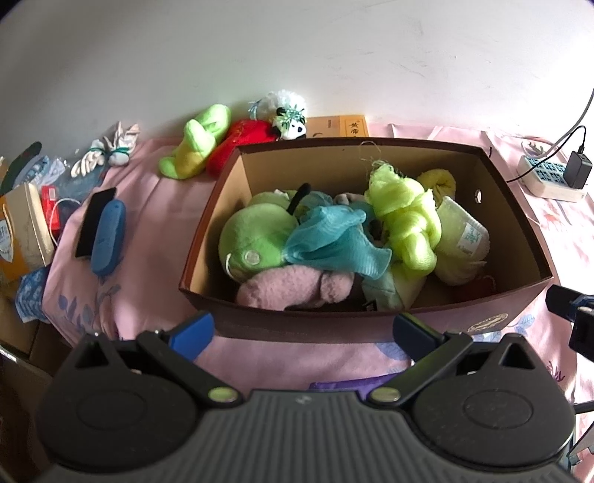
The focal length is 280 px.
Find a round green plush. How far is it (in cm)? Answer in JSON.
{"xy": [260, 229], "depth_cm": 23.7}
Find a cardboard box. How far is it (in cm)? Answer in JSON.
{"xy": [337, 165], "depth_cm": 33.6}
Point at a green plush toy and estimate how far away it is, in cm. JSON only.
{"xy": [205, 131], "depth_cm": 43.5}
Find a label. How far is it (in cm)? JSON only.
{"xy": [469, 242], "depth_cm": 22.9}
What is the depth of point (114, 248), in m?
0.376
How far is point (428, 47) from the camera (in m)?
0.396
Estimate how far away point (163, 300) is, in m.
0.332
